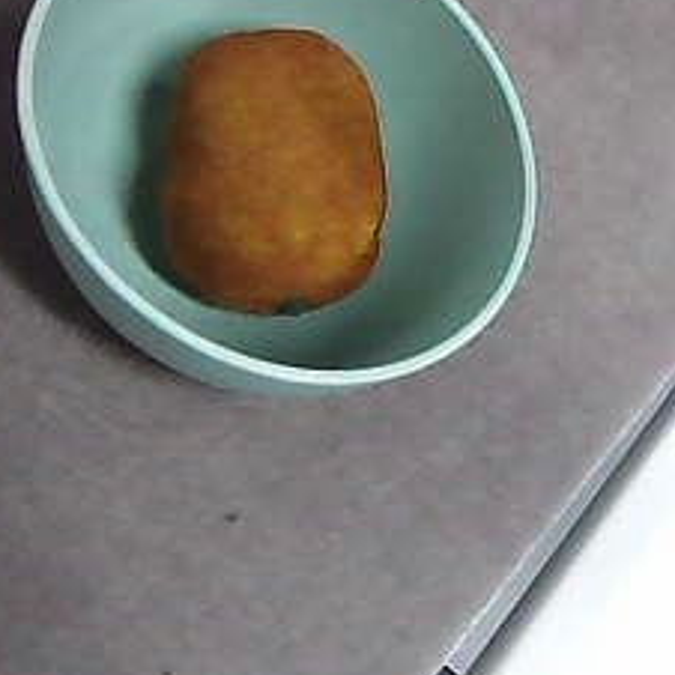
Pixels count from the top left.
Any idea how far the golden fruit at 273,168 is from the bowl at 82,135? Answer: Around 5.4 centimeters.
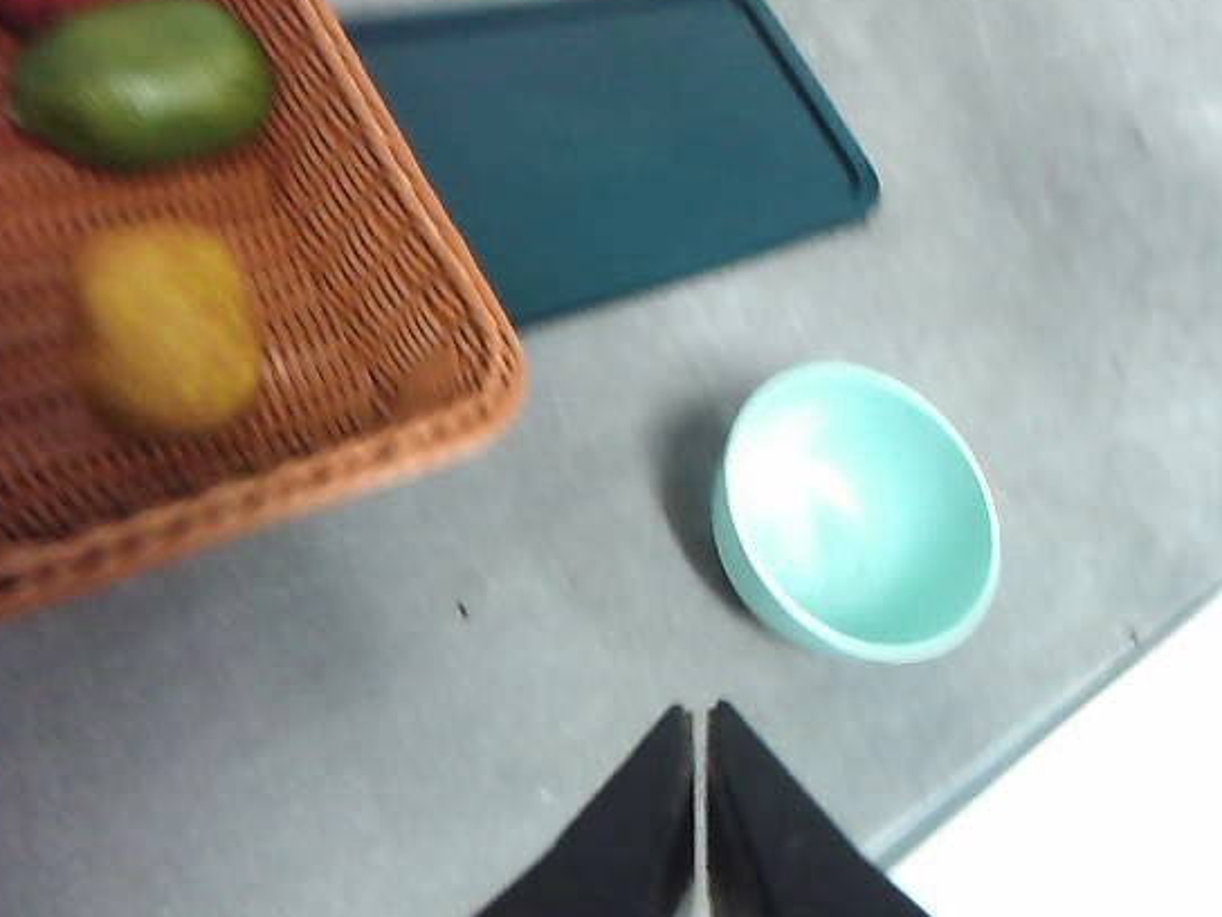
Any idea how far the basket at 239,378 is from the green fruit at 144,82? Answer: Around 10.9 centimeters.
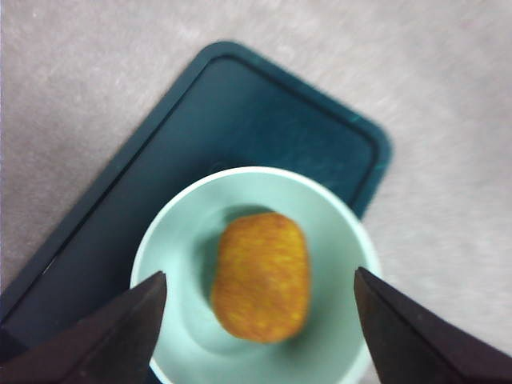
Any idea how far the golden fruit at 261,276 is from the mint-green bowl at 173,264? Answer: Around 5.5 centimeters.
